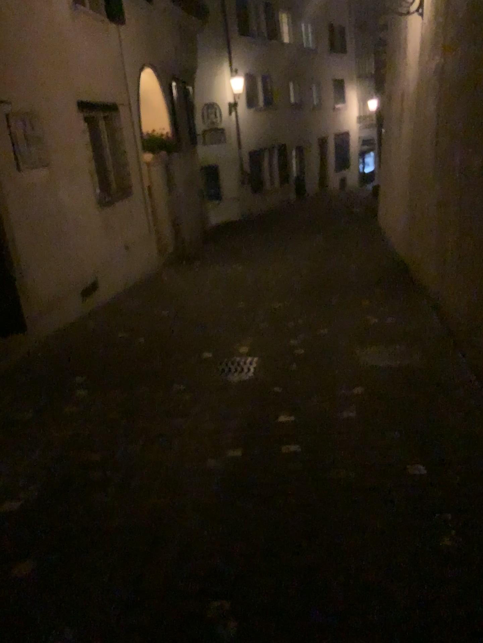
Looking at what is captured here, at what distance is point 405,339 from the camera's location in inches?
193

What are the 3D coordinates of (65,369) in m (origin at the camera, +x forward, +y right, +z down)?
(4.76, -1.54, 0.48)

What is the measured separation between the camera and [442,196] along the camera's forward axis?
4.78 meters

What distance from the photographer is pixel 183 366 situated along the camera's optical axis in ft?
15.3

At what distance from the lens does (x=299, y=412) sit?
141 inches

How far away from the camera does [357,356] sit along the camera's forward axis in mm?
4562

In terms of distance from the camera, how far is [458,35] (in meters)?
4.28

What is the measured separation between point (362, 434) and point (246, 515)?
98 cm

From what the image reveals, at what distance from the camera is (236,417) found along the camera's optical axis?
3602 millimetres

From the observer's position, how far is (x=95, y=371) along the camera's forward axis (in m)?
4.64

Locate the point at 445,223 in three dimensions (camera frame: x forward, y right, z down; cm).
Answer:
(476, 181, -80)

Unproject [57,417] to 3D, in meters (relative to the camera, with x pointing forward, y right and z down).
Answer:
(3.75, -1.27, 0.72)

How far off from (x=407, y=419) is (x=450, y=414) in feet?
0.85

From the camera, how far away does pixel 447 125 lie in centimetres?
455
